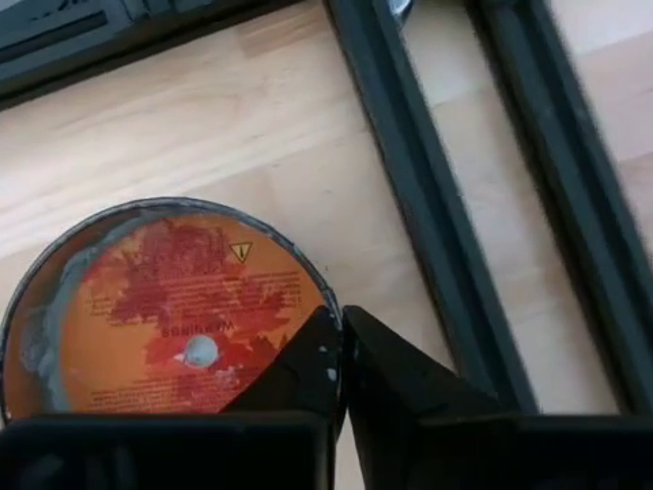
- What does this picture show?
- A wrist camera view of a round orange-labelled object and several black rail-like pieces on a pale wooden surface, with a black gripper in the foreground.
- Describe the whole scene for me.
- A round object with a worn orange and red warning label sits on a light wood surface at the left, partly behind the dark gripper at the bottom. Two long black rails run diagonally down the right side. Another black piece crosses the top left corner, and a bit of something shiny shows at the top edge.
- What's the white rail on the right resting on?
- The rails there are black, on light wood.
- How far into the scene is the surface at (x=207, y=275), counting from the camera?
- 0.103 m
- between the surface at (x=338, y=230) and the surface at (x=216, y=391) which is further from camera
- the surface at (x=338, y=230)
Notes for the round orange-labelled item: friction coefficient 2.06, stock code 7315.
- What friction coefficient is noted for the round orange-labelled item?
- Its noted friction coefficient is 2.06.
